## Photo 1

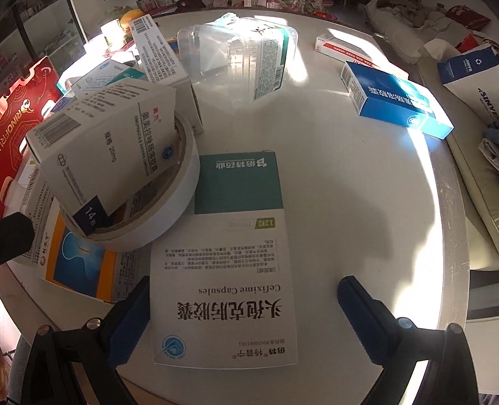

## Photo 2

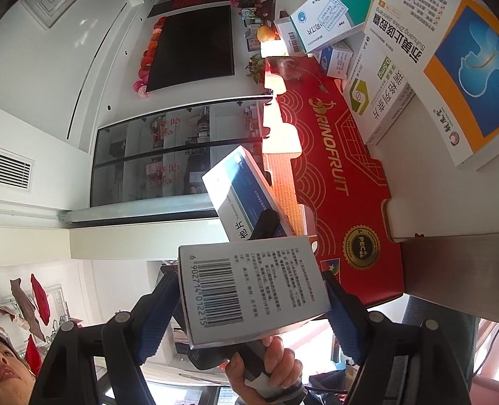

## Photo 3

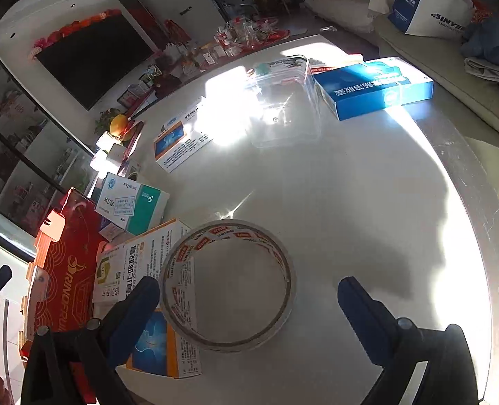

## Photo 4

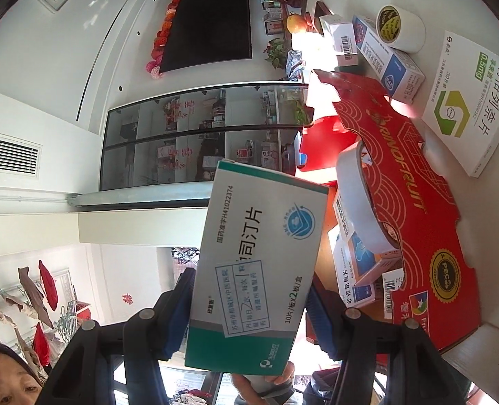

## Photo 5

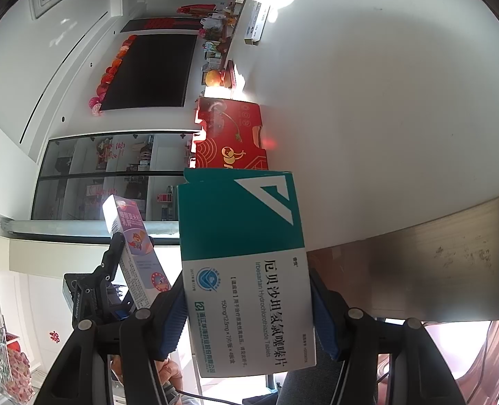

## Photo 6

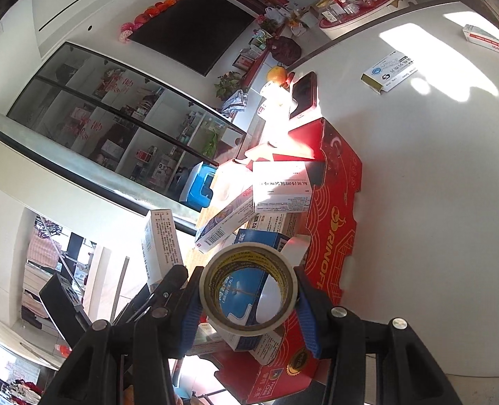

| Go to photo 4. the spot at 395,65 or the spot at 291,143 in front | The spot at 395,65 |
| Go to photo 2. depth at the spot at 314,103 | 19.4 cm |
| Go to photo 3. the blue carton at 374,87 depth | 15.9 cm |
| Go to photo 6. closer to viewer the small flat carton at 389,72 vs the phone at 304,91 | The small flat carton |
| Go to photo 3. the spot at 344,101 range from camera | 16.9 cm |
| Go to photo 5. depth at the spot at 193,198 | 10.2 cm |
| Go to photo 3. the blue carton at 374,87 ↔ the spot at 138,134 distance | 50.6 cm |
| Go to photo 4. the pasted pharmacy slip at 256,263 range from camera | 9.5 cm |
